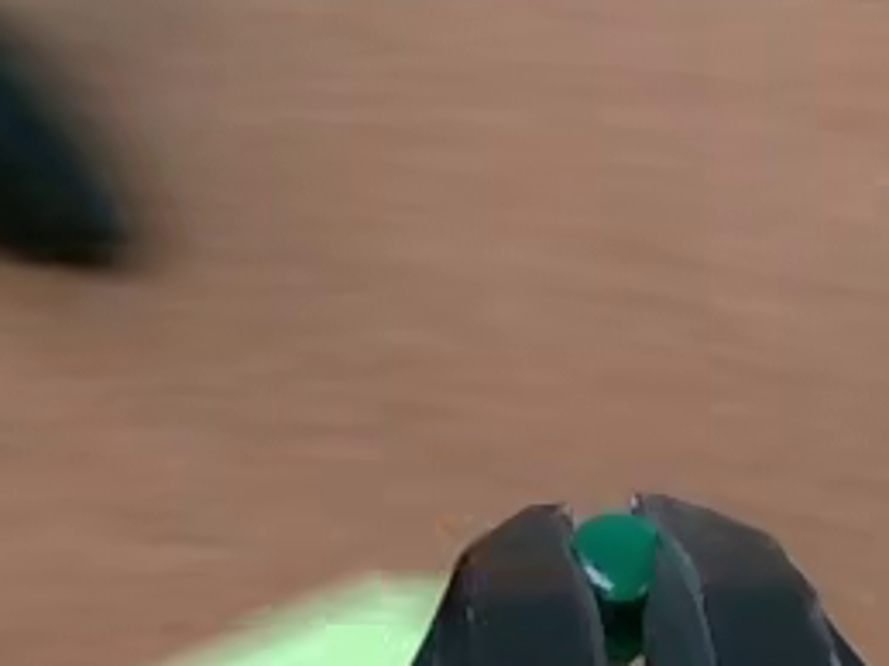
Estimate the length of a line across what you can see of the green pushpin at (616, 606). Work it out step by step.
Actual size ≈ 1.1 cm
Edges: (616, 513), (616, 664)
Size in pixels = 664 - 513 = 151 px
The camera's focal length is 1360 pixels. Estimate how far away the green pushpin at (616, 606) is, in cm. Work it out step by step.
Distance = focal length · actual size / size in pixels = 1360 · 1.1 / 151 = 9.9 cm
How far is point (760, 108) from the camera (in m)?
0.240
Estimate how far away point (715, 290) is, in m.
0.215
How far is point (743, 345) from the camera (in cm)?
20.8
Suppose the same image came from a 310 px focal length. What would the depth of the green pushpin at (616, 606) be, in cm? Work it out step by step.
Distance = focal length · actual size / size in pixels = 310 · 1.1 / 151 = 2.3 cm
